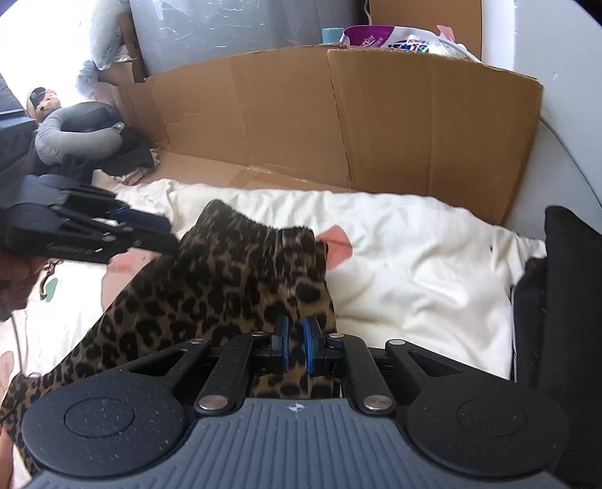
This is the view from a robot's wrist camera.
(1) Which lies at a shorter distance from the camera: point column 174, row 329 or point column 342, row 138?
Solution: Between point column 342, row 138 and point column 174, row 329, the nearer to the camera turns out to be point column 174, row 329.
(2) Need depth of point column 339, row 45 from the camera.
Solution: Looking through the camera, point column 339, row 45 is about 254mm away.
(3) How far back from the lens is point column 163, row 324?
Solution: Seen from the camera, point column 163, row 324 lies at a depth of 238mm.
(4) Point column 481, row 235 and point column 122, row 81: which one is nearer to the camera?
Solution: Looking at point column 481, row 235 and point column 122, row 81, the camera sits closer to point column 481, row 235.
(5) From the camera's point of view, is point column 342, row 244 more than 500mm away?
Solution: no
